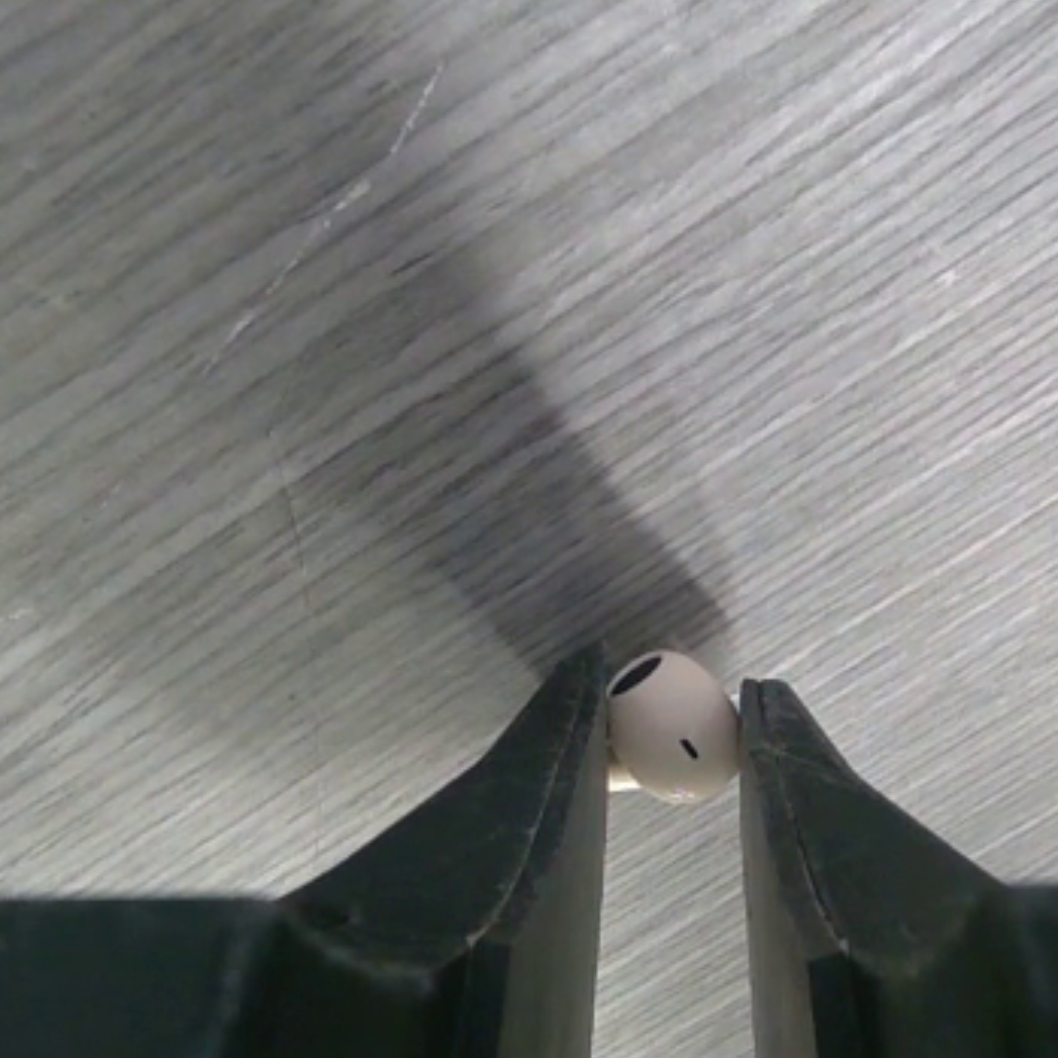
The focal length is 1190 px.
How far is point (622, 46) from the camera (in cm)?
10.4
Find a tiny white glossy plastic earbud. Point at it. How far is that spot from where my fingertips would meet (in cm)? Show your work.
Where the fingertips would meet: at (670, 703), depth ~ 14.9 cm
Tiny white glossy plastic earbud: at (671, 713), depth ~ 14.1 cm
Ahead = object depth - fingertip depth = 14.1 - 14.9 = -0.8 cm
Right of the fingertips ~ 0.0 cm
Down from the fingertips ~ 0.0 cm
Straight-line distance = sqrt(ahead**2 + right**2 + down**2) = sqrt((-0.8)**2 + 0.0**2 + 0.0**2) = 0.8 cm
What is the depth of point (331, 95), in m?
0.099
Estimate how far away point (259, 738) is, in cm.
14.0
